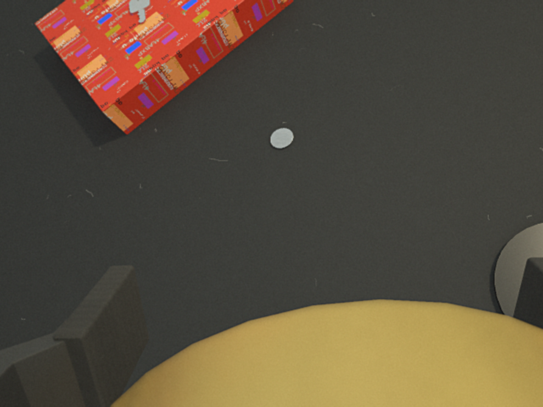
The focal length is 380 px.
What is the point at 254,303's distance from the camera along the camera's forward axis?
295mm

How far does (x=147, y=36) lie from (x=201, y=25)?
62 millimetres

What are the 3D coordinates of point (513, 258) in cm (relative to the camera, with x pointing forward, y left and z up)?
(24.9, -16.4, -3.7)

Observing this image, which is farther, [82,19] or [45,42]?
[45,42]

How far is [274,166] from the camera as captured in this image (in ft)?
1.126

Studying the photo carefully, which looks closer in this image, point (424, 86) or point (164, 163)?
point (424, 86)

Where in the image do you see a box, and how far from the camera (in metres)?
(149, 50), 0.400 metres

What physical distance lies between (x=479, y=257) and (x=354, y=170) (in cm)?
11.7

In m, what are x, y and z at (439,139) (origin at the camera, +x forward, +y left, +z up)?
(0.307, -0.139, 0.053)

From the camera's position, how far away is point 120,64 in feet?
1.325

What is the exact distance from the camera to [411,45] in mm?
357

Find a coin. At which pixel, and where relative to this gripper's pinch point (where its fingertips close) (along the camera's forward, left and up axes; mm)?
[282, 138], offset (251, 5, 85)

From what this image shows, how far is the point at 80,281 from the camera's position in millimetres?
352

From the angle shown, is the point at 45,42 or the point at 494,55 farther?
the point at 45,42

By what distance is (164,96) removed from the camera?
410 mm

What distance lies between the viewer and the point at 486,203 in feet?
0.898

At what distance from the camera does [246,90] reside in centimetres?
39.3

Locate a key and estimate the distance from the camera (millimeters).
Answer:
[139,8], 432 millimeters

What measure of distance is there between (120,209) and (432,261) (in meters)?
0.281

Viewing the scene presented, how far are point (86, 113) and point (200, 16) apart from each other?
17.0 centimetres
